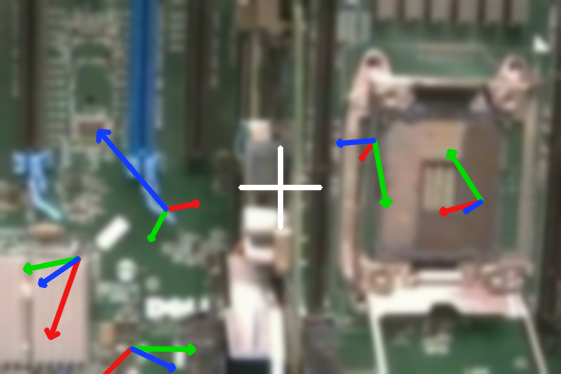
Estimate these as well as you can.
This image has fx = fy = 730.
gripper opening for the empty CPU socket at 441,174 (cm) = 4.9
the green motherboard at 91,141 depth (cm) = 27.6
